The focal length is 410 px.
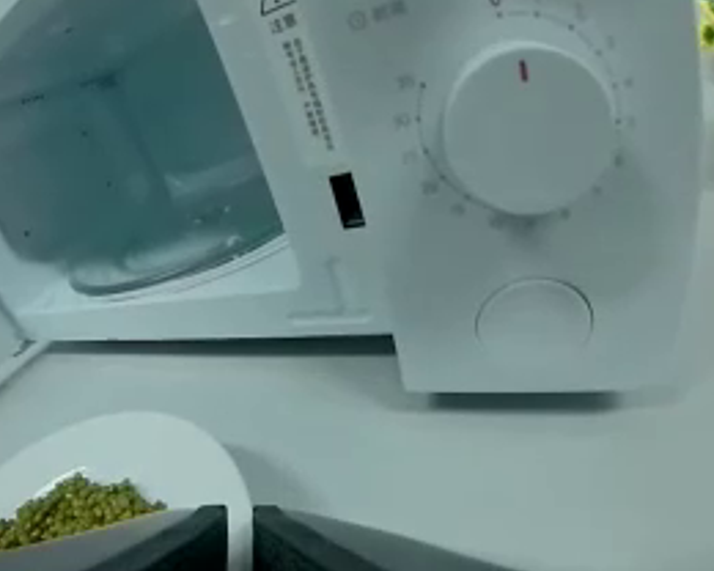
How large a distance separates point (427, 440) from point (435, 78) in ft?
0.42

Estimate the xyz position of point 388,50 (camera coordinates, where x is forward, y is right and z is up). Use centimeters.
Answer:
(10.0, 1.0, 5.9)

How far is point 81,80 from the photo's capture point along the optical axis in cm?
35.4

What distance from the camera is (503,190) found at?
3.86 inches

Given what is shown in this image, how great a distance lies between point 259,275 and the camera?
0.22 metres

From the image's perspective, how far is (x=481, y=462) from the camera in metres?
0.15

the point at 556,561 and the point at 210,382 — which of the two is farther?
the point at 210,382

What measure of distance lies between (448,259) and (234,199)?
28.5 cm

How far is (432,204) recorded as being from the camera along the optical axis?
12.0cm

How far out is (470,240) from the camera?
123 millimetres

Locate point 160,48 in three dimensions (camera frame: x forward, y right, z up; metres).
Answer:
(0.378, -0.198, 0.262)

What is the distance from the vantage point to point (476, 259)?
12.6cm

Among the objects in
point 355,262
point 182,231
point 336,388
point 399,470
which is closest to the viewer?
point 399,470

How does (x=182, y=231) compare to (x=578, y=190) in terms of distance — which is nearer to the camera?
(x=578, y=190)

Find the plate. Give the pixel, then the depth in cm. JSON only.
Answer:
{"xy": [157, 459], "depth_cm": 12.8}

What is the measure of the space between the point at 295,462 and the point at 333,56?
0.15 meters

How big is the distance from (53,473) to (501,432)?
17.6 centimetres

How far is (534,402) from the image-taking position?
0.17 m
